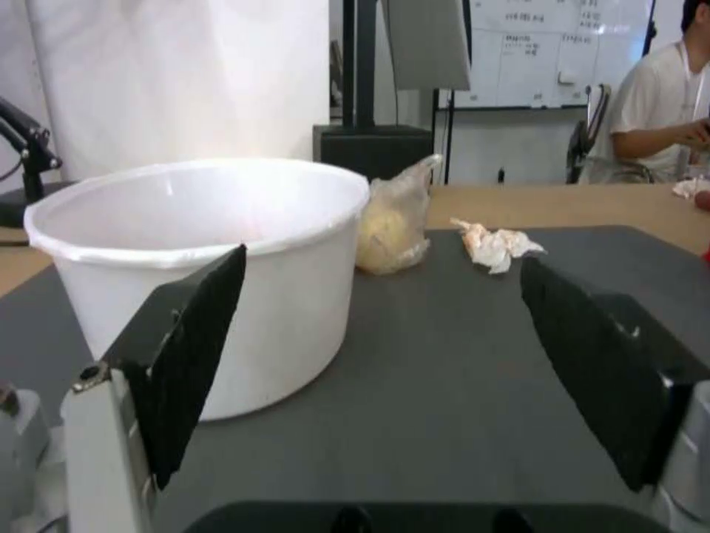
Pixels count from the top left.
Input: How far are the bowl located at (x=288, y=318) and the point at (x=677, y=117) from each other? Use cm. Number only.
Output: 228.8
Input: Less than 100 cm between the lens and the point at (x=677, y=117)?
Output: No
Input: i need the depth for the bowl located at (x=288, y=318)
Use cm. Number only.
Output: 20.3
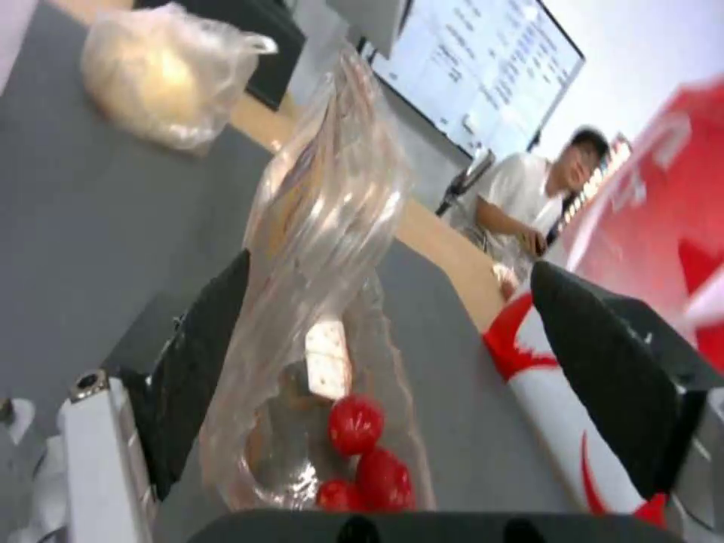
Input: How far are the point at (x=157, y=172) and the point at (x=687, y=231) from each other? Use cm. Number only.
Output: 37.0
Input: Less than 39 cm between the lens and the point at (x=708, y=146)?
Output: Yes
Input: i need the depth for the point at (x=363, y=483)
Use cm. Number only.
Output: 16.1
